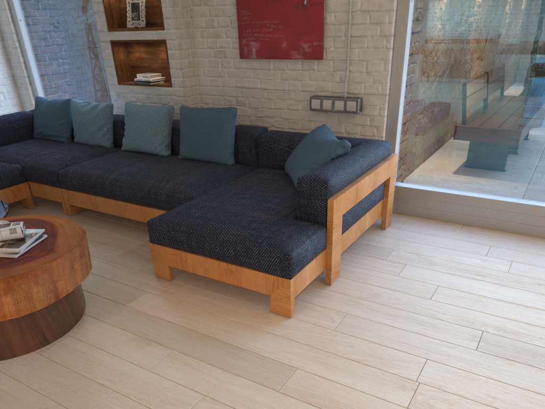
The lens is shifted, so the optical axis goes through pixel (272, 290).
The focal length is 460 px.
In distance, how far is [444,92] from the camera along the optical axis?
10.6 ft

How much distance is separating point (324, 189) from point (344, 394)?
1121 mm

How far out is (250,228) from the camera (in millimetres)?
2526

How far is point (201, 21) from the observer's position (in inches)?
151

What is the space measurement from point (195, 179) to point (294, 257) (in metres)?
1.31

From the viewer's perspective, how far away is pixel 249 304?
104 inches

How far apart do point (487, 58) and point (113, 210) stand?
2.83 metres

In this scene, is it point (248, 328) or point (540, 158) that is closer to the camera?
point (248, 328)

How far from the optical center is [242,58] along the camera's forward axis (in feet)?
12.3

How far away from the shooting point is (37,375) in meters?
2.17

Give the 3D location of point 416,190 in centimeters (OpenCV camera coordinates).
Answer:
(111, -77, 357)

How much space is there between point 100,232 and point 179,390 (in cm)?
204

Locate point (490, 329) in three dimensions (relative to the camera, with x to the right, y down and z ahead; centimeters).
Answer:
(111, 20, 235)

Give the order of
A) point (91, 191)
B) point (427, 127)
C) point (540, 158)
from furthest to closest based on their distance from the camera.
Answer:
point (91, 191) > point (427, 127) > point (540, 158)

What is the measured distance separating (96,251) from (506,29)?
3054 mm

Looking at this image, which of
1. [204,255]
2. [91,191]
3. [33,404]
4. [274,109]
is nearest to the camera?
[33,404]

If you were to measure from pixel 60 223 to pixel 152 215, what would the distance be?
86cm

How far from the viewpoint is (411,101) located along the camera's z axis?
11.0 feet

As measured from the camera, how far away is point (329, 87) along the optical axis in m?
3.52

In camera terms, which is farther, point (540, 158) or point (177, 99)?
point (177, 99)

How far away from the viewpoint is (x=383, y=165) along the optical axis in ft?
10.1

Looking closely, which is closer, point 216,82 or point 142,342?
point 142,342

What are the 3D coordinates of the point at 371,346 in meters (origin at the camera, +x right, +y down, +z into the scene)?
(0.49, 0.27, 2.27)
